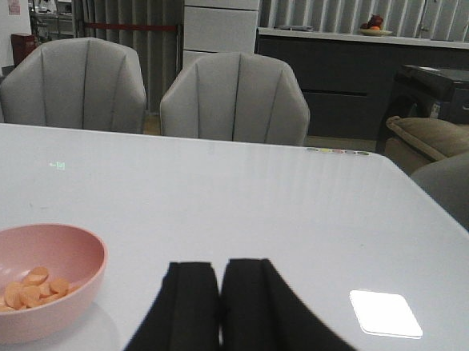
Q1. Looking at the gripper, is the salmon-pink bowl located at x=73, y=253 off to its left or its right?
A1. Looks like left.

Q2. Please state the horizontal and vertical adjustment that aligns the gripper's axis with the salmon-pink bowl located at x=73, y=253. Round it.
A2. The gripper should go 14 centimetres left and 13 centimetres down.

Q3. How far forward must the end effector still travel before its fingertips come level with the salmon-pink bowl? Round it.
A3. Approx. 25 centimetres.

